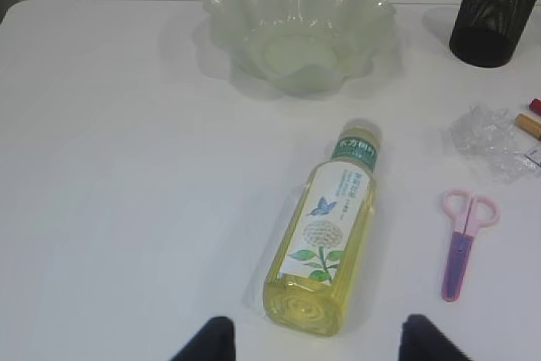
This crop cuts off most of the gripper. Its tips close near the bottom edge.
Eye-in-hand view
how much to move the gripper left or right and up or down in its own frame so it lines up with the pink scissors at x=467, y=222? 14.0cm to the right; 9.2cm down
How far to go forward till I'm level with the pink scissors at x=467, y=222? 31.9cm
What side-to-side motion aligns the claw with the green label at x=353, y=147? 3.5cm to the right
